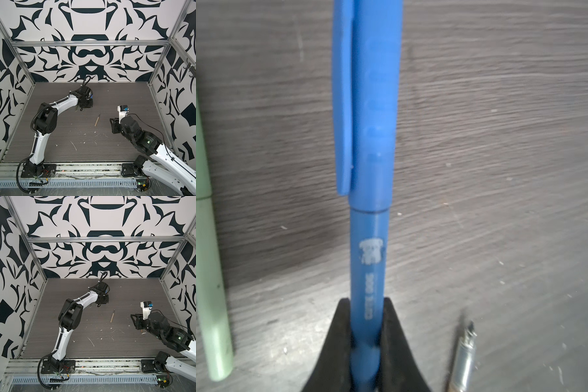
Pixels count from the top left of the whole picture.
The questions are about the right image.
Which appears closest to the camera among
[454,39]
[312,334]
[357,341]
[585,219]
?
[357,341]

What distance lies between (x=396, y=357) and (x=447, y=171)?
4.13 inches

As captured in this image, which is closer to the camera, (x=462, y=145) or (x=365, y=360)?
(x=365, y=360)

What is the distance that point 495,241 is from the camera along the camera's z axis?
0.17m

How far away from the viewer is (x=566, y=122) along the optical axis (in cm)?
19.1

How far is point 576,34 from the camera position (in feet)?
0.61

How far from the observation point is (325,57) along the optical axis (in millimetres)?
108

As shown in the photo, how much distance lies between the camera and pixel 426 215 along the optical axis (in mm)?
143

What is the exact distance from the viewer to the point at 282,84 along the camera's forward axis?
3.94 inches

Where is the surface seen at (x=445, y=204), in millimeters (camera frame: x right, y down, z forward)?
(34, 5, 149)

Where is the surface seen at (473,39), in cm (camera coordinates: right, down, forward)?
(5.1, -9.4, 14.6)

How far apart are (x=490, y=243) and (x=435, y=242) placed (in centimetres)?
4.6

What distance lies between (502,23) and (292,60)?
0.464ft

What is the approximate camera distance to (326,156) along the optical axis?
0.11m

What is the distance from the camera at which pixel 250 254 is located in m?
0.10

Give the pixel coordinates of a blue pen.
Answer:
(368, 254)

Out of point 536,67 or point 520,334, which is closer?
point 536,67

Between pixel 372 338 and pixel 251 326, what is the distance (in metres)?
0.08
